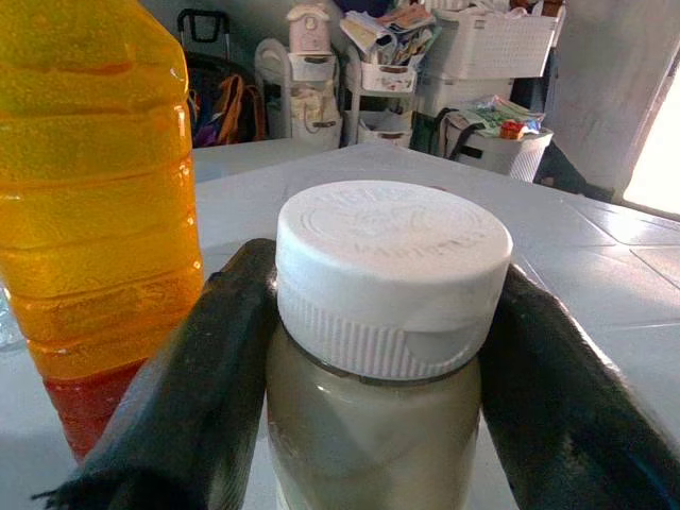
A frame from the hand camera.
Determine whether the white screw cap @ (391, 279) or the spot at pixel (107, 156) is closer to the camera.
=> white screw cap @ (391, 279)
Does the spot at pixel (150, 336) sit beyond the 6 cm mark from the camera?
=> Yes
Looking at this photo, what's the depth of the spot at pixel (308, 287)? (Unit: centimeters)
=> 6.1
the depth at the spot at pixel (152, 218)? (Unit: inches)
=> 4.8
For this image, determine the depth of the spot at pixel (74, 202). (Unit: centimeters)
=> 10.8
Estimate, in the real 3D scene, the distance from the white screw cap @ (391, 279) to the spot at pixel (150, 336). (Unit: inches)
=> 4.3
